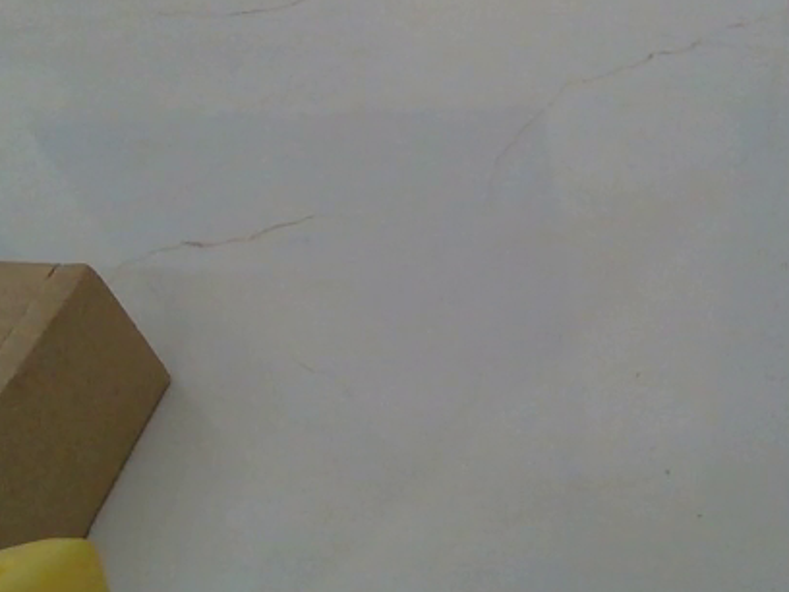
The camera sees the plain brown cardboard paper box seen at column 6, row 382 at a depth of seventeen centimetres.
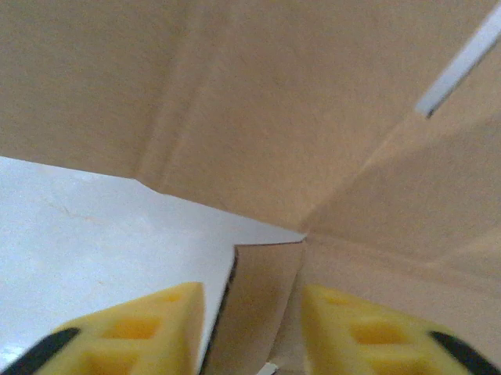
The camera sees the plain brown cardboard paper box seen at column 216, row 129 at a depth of eight centimetres.
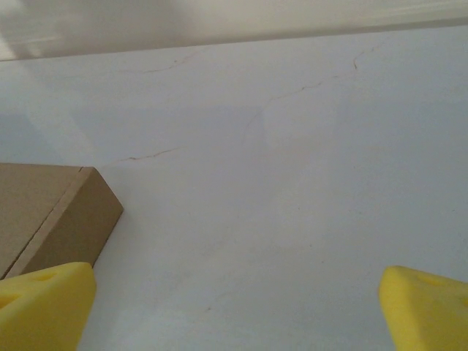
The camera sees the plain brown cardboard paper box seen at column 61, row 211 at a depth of eighteen centimetres.
